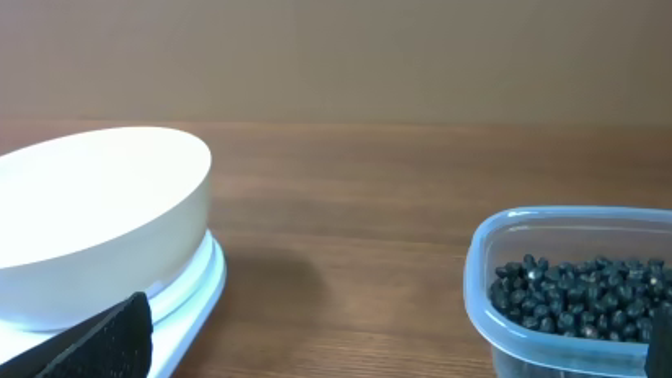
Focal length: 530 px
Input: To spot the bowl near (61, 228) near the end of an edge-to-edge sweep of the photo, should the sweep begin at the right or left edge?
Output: Right
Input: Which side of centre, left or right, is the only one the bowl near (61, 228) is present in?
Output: Left
